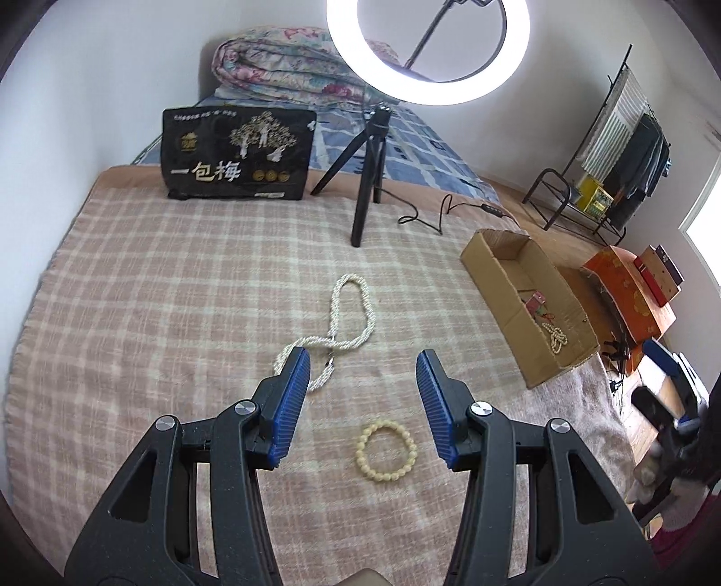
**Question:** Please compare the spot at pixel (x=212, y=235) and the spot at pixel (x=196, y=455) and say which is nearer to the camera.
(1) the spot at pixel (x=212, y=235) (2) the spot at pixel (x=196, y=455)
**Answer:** (2) the spot at pixel (x=196, y=455)

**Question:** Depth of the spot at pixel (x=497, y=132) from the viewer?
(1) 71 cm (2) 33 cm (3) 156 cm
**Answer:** (3) 156 cm

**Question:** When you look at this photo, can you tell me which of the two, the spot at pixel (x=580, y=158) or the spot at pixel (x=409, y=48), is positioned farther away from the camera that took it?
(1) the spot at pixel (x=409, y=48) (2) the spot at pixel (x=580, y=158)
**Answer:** (2) the spot at pixel (x=580, y=158)

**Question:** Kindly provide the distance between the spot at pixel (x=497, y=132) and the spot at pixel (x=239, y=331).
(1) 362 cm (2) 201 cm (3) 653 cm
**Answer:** (2) 201 cm

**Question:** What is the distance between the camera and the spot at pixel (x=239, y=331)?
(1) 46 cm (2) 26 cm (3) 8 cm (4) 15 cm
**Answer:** (2) 26 cm

